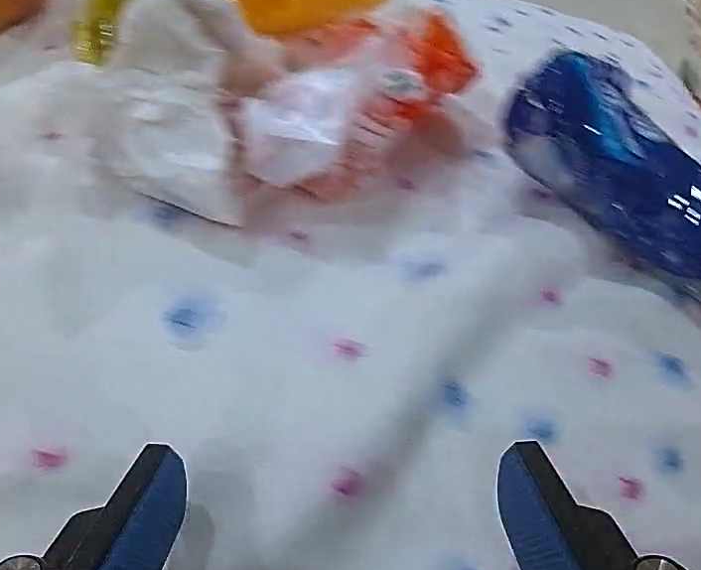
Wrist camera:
What's the distance from my viewpoint to point column 471, row 7 in centimeters?

about 33.6 cm

What distance separates point column 13, row 272 from the camera in centimeters?

about 15.1 cm

Where along the depth axis is point column 443, row 422, counting from the camera in centimeters?

about 14.9 cm

Judging from the image, how far is point column 76, row 95 from point column 137, row 77 in centimeters?

about 6.5 cm

What depth would a depth sensor at the camera report for point column 137, row 77 in centimeters?

about 16.3 cm

What is the distance between point column 664, row 414 and point column 471, row 7, measured point to point in centimeters?

about 26.8 cm

So how far is point column 443, row 422 from point column 13, row 272 in centimeters?

about 12.2 cm

